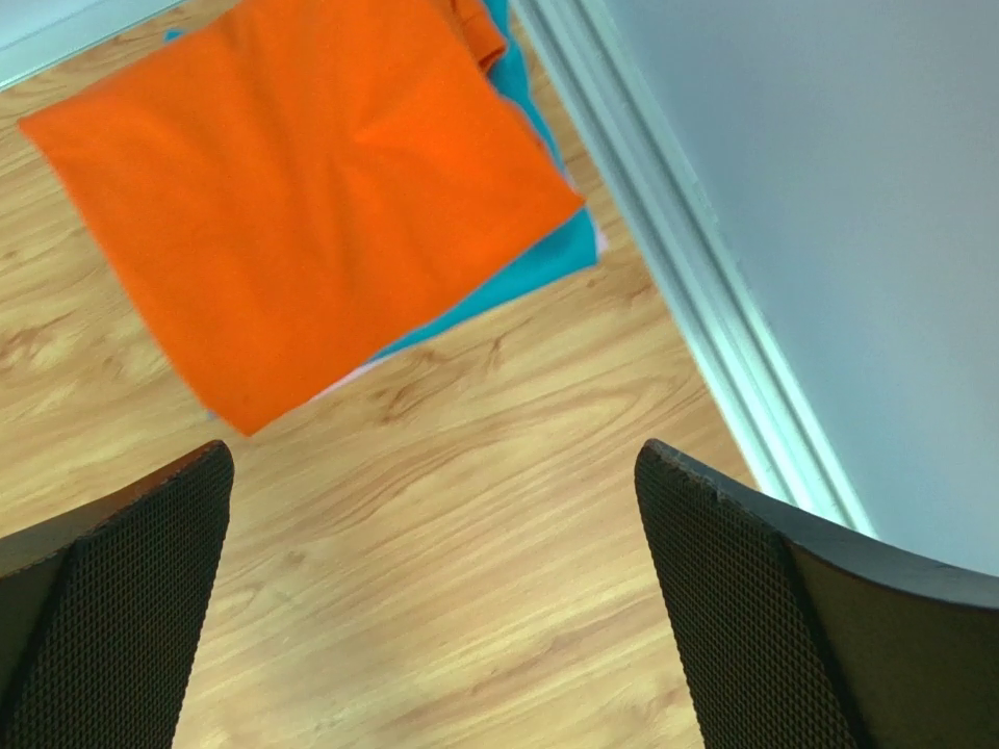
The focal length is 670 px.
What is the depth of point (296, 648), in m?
0.388
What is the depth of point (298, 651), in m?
0.387
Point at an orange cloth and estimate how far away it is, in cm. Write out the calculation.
Location: (308, 175)
Opposite edges: (124, 285), (503, 45)
Apparent size = √((503 − 124)² + (285 − 45)²) = 449 px
Real size ≈ 23.8 cm
Depth = focal length × real size ÷ apparent size = 670 × 23.8 ÷ 449 = 35.5 cm
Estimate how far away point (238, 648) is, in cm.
38.8
